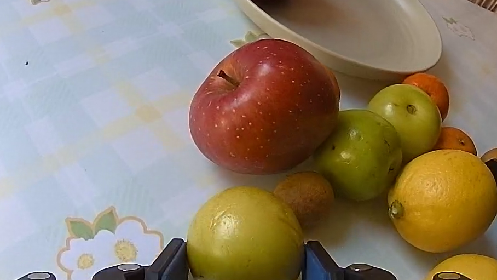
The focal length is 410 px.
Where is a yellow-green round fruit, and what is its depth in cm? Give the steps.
Pixel: (244, 244)
Edge pixels: (187, 245), (302, 245)
Apparent span = 302 - 187 = 115 px
True span ≈ 3.9 cm
Distance from the camera = focal length · true span / apparent span = 410 · 3.9 / 115 = 13.9 cm
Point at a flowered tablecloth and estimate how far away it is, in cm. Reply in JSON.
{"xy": [4, 67], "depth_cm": 20.5}
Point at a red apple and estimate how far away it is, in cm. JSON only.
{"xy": [264, 106], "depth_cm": 16.5}
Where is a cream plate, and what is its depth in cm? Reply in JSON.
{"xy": [360, 23], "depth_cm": 32.5}
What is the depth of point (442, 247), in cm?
18.5
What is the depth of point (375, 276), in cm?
9.9
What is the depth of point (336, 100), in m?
0.182
